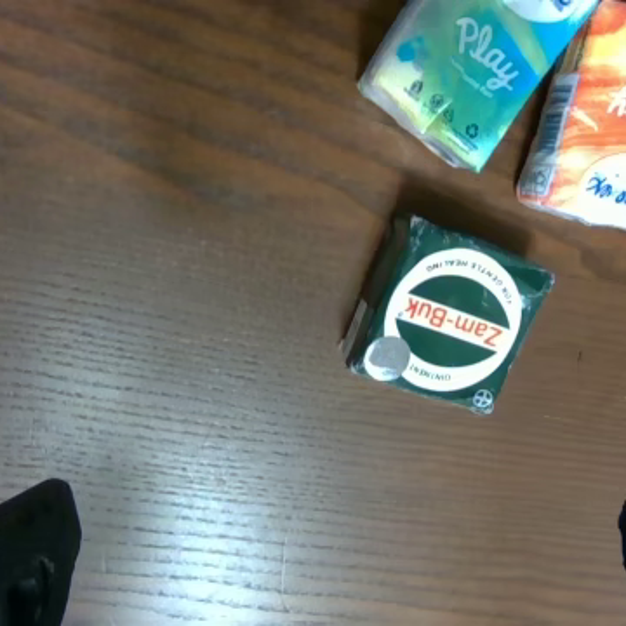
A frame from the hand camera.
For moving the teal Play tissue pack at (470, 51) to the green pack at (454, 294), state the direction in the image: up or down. Down
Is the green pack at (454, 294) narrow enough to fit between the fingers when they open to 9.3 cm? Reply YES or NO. YES
